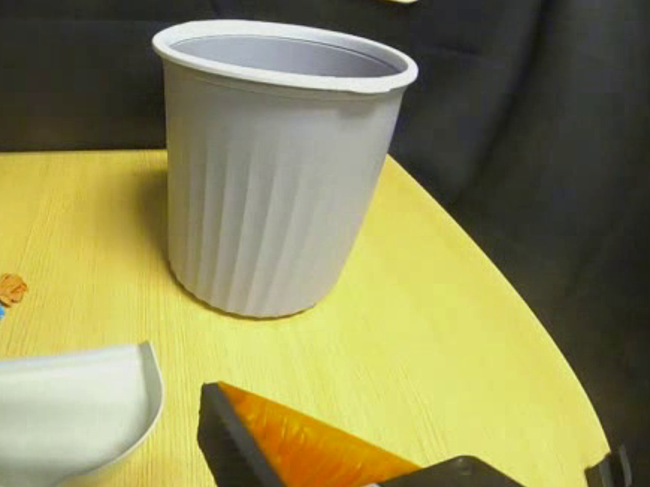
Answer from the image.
Input: What depth does the camera see the ribbed pale garbage bin located at (283, 162) at in cm?
Output: approximately 32.6 cm
Input: What is the distance between the camera and the dustpan located at (38, 407) in cm?
Output: approximately 29.6 cm
Input: If you measured from the camera, would point (67, 384) or the desktop located at (434, 354) be closer?
Output: point (67, 384)
Input: Distance from camera to point (408, 435): does it exceed 50 cm? (yes/no)
Output: no
